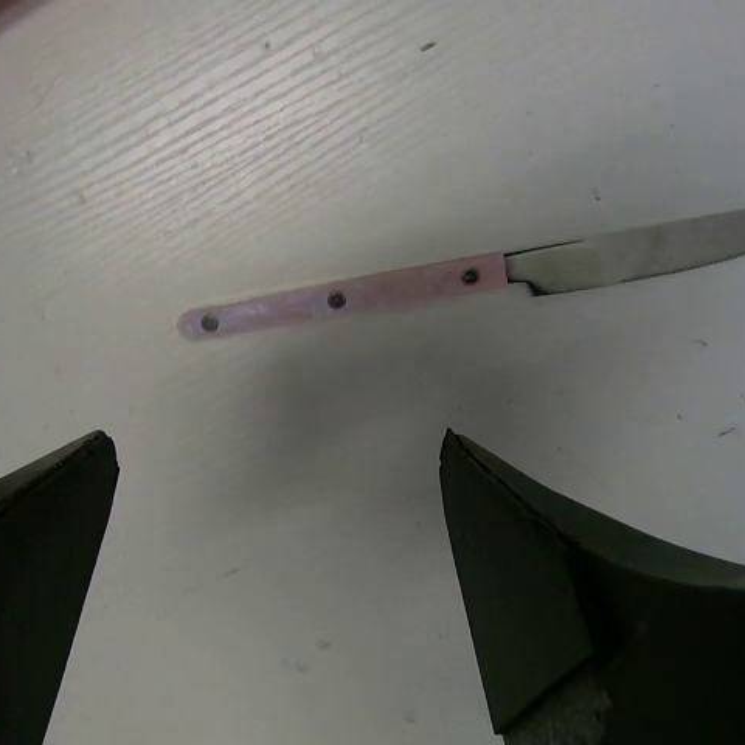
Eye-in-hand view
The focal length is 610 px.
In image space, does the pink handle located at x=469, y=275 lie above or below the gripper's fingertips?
Above.

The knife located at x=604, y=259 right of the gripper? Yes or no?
Yes.

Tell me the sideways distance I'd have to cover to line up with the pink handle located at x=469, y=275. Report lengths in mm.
Right: 63 mm.

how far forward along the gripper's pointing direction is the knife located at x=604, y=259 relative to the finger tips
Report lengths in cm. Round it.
8 cm.

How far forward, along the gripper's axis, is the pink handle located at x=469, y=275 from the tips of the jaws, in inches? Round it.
3 in.

